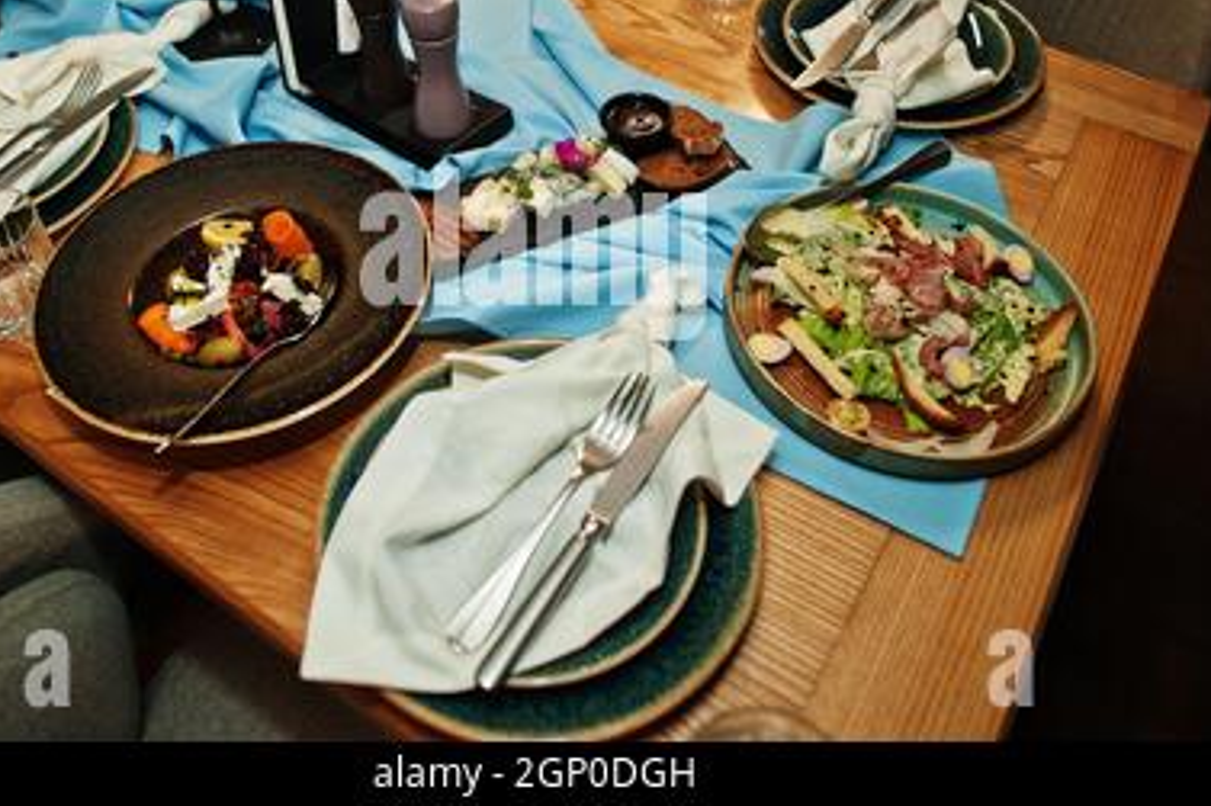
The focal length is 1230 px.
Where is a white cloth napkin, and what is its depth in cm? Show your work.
Location: (496, 502)
Opposite edges: (303, 656), (711, 393)
Size in the image = sqrt((711 - 303)^2 + (656 - 393)^2) = 485 px
Physical size ≈ 30.1 cm
Distance = focal length * physical size / size in the image = 1230 * 30.1 / 485 = 76.3 cm
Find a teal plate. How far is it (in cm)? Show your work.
Location: (592, 672)
Opposite edges: (326, 502), (714, 669)
Size in the image = sqrt((714 - 326)^2 + (669 - 502)^2) = 422 px
Physical size ≈ 24.3 cm
Distance = focal length * physical size / size in the image = 1230 * 24.3 / 422 = 70.8 cm
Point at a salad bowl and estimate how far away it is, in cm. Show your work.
Location: (888, 370)
Opposite edges: (727, 332), (1093, 367)
Size in the image = sqrt((1093 - 727)^2 + (367 - 332)^2) = 368 px
Physical size ≈ 25.1 cm
Distance = focal length * physical size / size in the image = 1230 * 25.1 / 368 = 83.9 cm
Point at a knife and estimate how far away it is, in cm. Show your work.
Location: (589, 531)
Opposite edges: (480, 685), (695, 383)
Size in the image = sqrt((695 - 480)^2 + (685 - 383)^2) = 371 px
Physical size ≈ 22.7 cm
Distance = focal length * physical size / size in the image = 1230 * 22.7 / 371 = 75.3 cm
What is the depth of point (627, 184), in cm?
98.1
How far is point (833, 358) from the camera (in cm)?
85.6
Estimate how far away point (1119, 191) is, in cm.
98.8
